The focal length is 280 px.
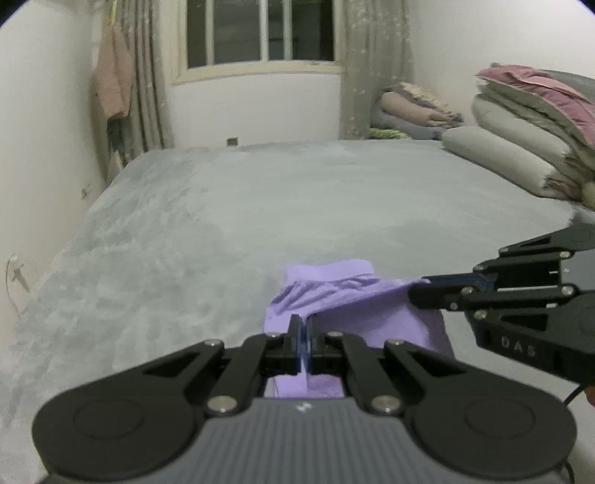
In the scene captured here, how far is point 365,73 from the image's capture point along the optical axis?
1.935 meters

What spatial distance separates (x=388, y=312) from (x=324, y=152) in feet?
2.942

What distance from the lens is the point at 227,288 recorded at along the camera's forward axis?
1.106 feet

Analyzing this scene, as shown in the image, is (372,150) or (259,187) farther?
(372,150)

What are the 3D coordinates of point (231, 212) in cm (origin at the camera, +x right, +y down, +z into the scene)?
(-14.6, -8.4, 52.9)

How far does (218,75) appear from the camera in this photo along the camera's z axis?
1.780 meters

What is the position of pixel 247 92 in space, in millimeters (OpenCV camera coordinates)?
(-468, -1302, 1906)

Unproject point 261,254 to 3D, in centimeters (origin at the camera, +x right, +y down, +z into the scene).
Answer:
(-6.6, -0.2, 40.5)

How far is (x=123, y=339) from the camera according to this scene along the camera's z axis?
0.249 m

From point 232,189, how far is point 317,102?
1877mm

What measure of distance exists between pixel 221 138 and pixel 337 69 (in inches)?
45.33

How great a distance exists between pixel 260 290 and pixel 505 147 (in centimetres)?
110.3

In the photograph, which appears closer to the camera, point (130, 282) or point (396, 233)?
point (130, 282)

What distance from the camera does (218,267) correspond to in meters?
0.375

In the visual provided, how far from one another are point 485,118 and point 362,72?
1358mm

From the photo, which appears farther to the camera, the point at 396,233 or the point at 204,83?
the point at 204,83

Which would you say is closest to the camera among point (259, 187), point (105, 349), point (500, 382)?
point (500, 382)

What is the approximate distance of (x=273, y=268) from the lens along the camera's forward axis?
0.373 m

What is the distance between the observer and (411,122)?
1.769m

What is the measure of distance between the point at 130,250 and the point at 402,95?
7.127 ft

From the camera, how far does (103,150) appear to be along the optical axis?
1622 millimetres

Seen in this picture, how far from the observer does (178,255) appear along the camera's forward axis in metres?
0.398

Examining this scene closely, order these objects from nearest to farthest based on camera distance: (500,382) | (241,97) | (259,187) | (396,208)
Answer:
(500,382) < (396,208) < (259,187) < (241,97)
